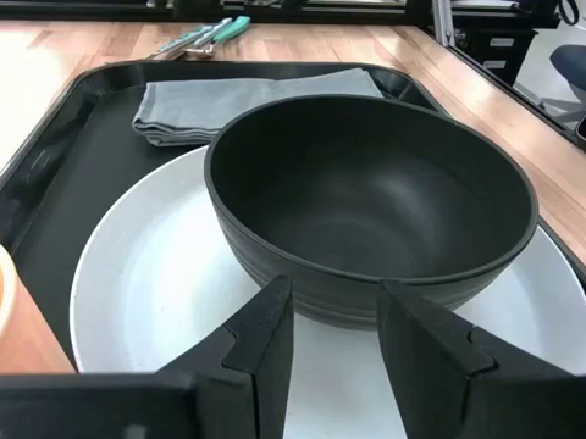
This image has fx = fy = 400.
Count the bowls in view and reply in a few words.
Just one bowl.
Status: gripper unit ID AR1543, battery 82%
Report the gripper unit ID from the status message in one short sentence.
The gripper unit ID is AR1543.
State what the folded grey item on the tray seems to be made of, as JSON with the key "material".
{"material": "fabric"}
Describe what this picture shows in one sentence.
A black gripper reaches toward an empty dark bowl on a white plate, which sits on a black tray with a folded grey cloth, on a wood-look table.
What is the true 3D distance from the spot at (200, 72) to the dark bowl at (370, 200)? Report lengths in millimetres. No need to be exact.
approx. 284 millimetres
